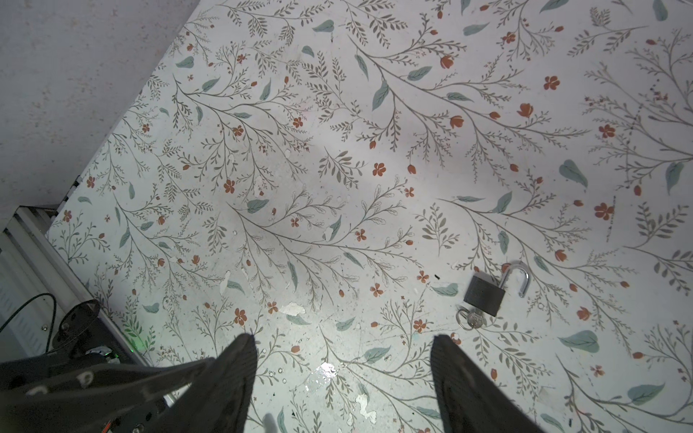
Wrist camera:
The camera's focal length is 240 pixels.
Compare the depth of the table at pixel x=338, y=150 and the spot at x=505, y=218; which is closer to the camera?
[A] the spot at x=505, y=218
[B] the table at pixel x=338, y=150
[A] the spot at x=505, y=218
Camera-to-key at pixel x=473, y=319 range?
[A] 47.1cm
[B] 25.6cm
[C] 86.7cm
[B] 25.6cm
For this image, determine the depth of the spot at x=229, y=145.
[A] 21.4cm
[B] 34.7cm
[B] 34.7cm
